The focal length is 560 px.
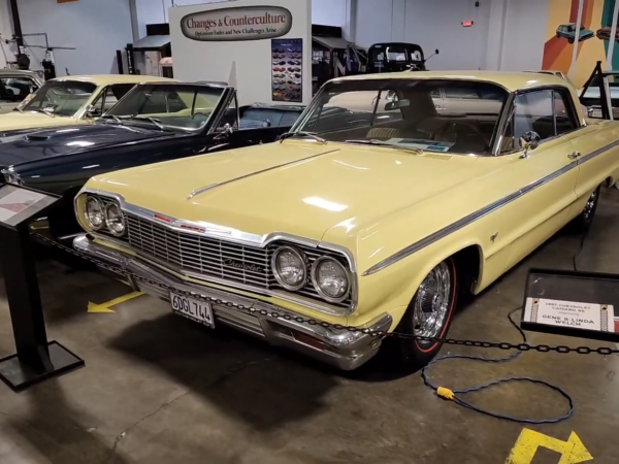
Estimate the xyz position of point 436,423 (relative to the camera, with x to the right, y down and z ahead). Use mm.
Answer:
(594, 891, 2625)

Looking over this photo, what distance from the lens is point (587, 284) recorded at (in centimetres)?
191

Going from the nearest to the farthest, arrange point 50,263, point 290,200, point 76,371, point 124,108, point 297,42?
point 290,200, point 76,371, point 50,263, point 124,108, point 297,42

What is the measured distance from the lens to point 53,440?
8.28 feet

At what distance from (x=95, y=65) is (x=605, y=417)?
1978 centimetres

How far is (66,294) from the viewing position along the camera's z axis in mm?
4168

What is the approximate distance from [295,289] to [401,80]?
218 centimetres

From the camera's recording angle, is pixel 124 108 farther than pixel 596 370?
Yes

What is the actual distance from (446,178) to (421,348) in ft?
2.97

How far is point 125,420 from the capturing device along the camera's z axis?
2672mm

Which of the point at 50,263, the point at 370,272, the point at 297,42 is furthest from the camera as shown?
the point at 297,42

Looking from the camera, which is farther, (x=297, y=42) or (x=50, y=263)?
(x=297, y=42)

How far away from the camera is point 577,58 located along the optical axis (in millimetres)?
16203

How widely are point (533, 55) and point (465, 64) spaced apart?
91.6 inches

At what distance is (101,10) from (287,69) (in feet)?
44.1

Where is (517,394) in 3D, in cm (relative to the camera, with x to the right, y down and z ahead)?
(105, 82, 286)

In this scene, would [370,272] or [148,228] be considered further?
[148,228]

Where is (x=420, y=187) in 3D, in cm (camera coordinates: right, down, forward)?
(56, -22, 282)

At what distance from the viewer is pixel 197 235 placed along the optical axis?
8.45ft

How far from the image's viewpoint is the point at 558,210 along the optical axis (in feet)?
13.1

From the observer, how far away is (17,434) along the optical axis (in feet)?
8.41

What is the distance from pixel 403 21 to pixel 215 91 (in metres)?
16.3

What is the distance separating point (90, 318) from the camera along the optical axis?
12.4 ft
